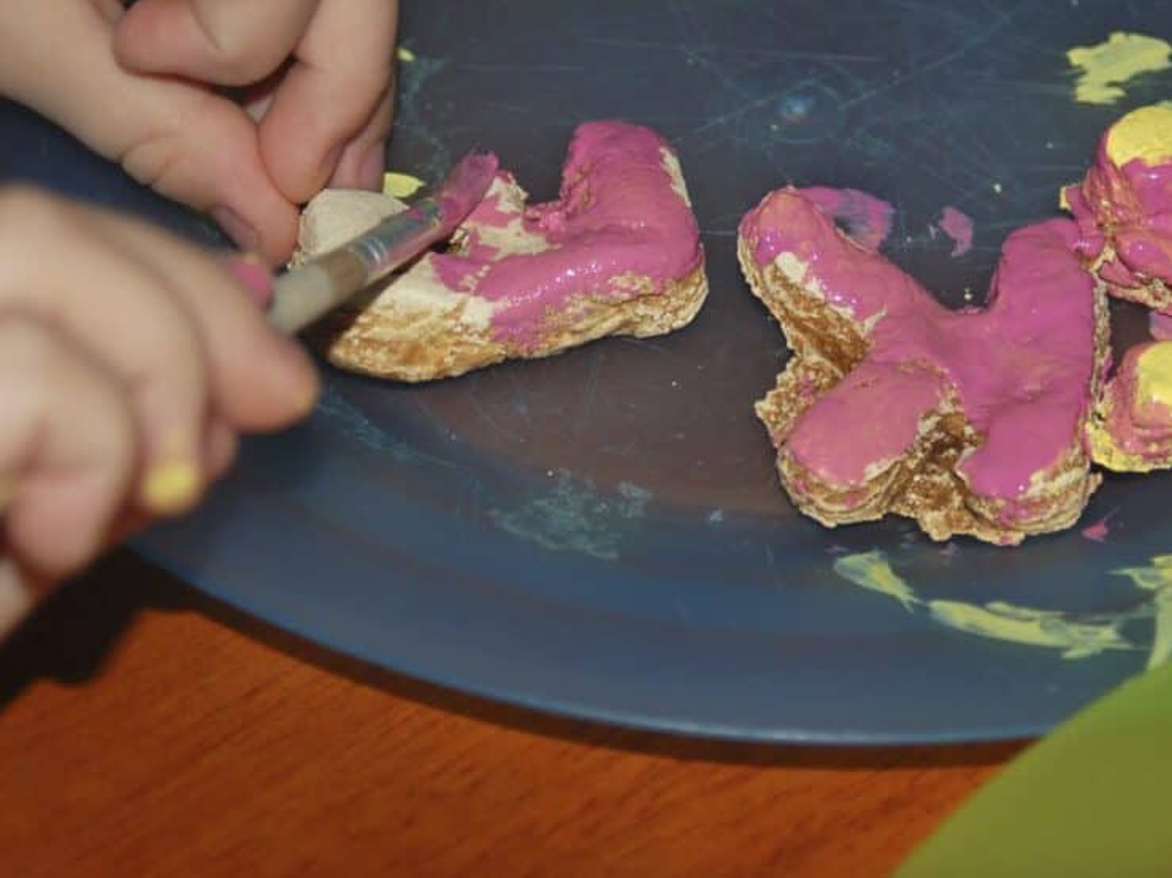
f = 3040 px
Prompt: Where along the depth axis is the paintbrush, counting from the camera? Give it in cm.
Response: 26.9 cm

